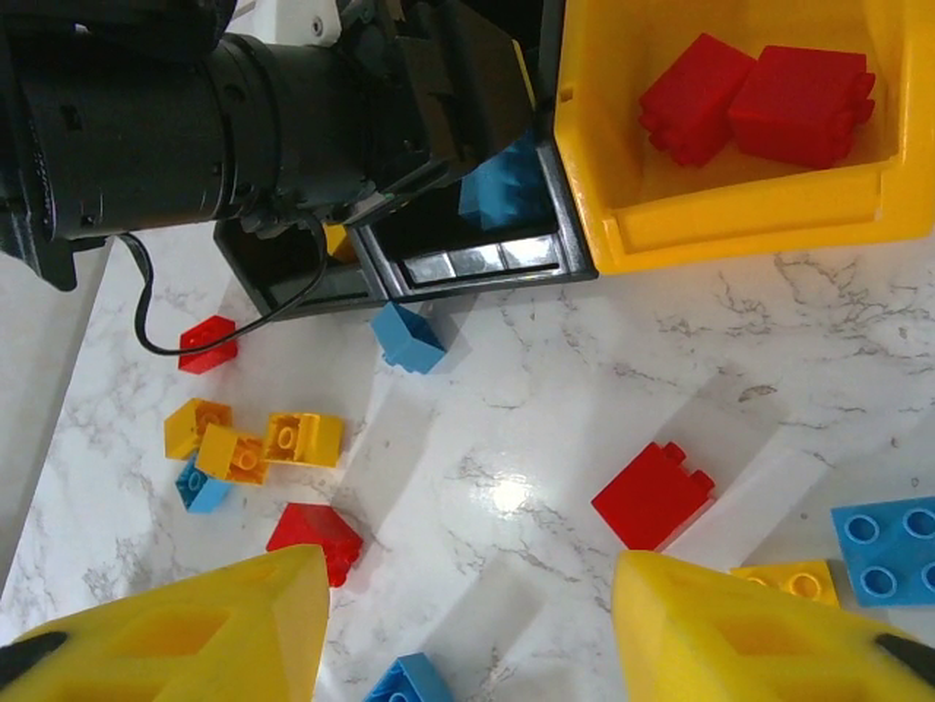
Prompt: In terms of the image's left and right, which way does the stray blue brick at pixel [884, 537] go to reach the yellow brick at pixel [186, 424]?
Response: left

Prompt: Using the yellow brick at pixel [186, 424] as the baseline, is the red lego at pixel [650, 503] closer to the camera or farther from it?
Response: closer

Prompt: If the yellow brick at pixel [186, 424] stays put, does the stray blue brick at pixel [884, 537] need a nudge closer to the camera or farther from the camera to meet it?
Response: farther

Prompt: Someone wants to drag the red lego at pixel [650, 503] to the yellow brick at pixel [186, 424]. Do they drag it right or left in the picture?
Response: left

